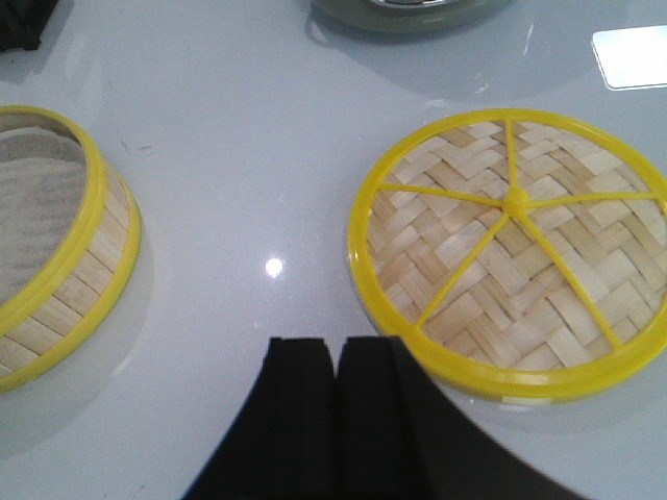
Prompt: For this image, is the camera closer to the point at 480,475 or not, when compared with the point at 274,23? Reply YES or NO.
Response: YES

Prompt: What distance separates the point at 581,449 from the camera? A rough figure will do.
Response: 11 inches

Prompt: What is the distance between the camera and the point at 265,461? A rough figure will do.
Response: 3 inches

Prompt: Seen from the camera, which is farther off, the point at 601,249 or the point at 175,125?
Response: the point at 175,125

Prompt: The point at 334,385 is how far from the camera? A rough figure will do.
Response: 4 inches

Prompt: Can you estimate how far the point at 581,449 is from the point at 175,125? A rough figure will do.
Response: 16 inches

